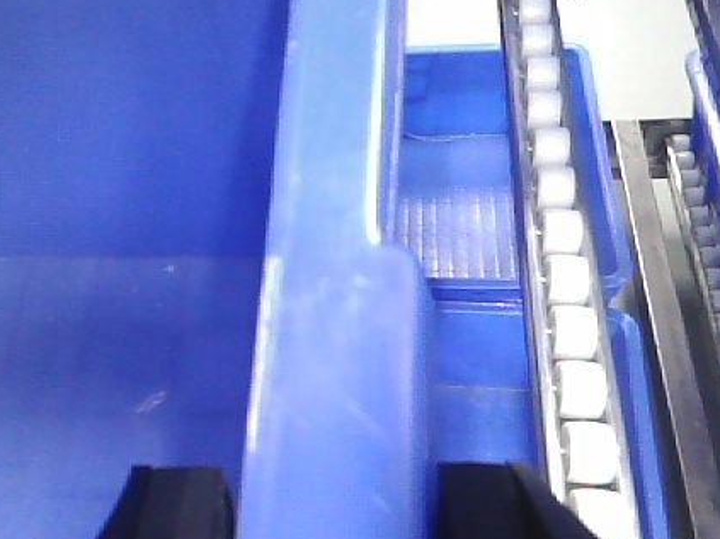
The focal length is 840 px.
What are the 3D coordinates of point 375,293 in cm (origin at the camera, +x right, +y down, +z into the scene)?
(0.2, 0.3, 11.2)

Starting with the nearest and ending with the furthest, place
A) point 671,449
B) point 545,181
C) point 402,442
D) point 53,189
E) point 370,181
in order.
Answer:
point 402,442, point 370,181, point 53,189, point 545,181, point 671,449

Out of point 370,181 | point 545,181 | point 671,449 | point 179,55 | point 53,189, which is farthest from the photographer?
point 671,449

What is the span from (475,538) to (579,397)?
342 mm

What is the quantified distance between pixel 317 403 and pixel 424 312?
2.1 centimetres

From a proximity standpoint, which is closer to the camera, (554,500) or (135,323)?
(554,500)

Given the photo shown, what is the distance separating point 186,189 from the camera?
28.6 centimetres

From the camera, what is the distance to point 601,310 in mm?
451

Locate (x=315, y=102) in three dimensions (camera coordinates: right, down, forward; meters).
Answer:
(-0.007, -0.027, 0.136)

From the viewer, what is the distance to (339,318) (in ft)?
0.362

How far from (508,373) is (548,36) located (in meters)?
0.418

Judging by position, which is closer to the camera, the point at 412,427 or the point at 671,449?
the point at 412,427

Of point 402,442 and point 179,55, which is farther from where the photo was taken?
point 179,55

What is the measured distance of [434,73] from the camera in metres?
1.041

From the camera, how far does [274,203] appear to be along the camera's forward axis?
0.409 feet

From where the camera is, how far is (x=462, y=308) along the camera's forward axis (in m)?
0.857

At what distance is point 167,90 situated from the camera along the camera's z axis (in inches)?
9.82

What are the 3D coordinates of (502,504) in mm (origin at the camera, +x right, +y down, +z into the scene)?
(17, 29, 102)

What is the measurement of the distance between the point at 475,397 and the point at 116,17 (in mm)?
748

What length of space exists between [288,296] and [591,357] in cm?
35.9

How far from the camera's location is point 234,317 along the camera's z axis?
310 mm

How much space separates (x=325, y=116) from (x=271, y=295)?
3.5 cm

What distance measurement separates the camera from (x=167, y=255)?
1.046 ft
